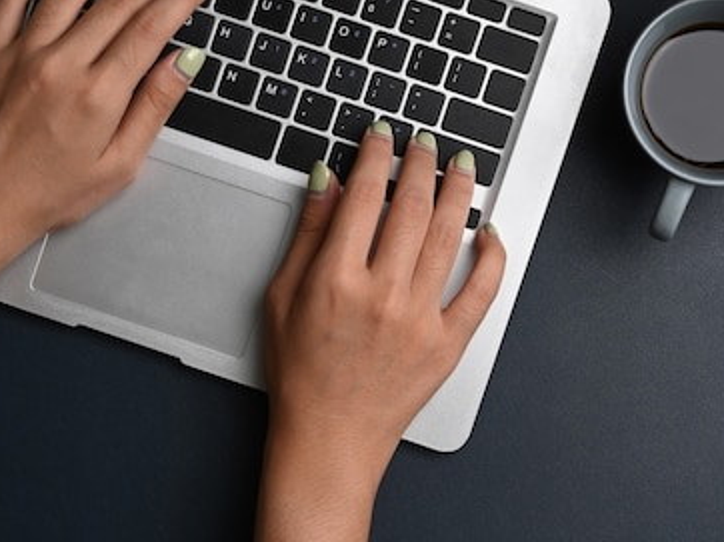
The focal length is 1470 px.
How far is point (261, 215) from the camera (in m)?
0.656
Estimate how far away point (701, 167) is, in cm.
64.6
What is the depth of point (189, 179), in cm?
65.6
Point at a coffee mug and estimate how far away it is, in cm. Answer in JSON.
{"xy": [717, 97], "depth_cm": 65.2}
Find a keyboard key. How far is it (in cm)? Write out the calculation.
Location: (225, 125)
Endpoints: (175, 111), (275, 139)
Size in pixels = sqrt((275 - 175)^2 + (139 - 111)^2) = 104 px
Physical size: about 4.6 cm
Distance = focal length * physical size / size in pixels = 1470 * 4.6 / 104 = 65.0 cm
